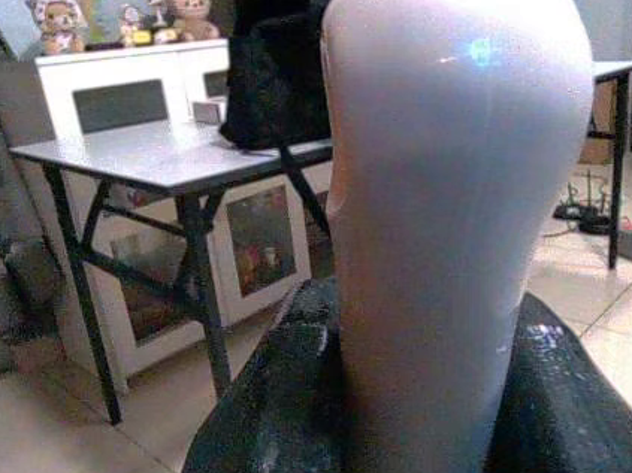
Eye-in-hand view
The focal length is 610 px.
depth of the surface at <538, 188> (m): 0.059
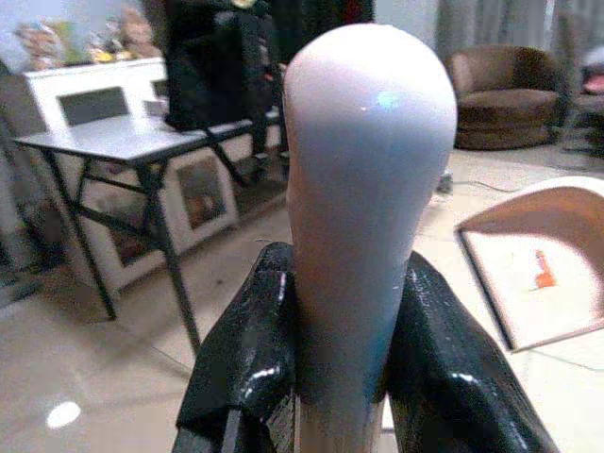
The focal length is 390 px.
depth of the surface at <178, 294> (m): 0.896
